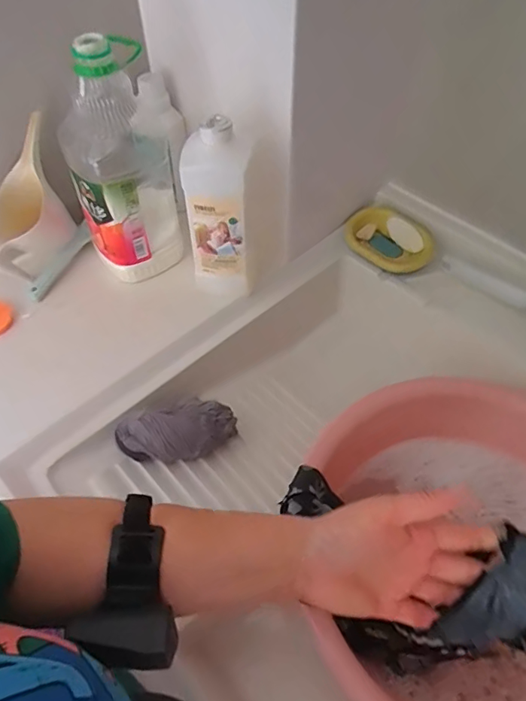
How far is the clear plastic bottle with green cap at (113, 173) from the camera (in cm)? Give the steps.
Opposite edges: (83, 33), (151, 277)
True size ≈ 32.8 cm
Size in the image = √((151 − 83)² + (277 − 33)²) = 253 px
Focal length ≈ 500 px
Depth = focal length × true size / size in the image = 500 × 32.8 / 253 = 64.8 cm
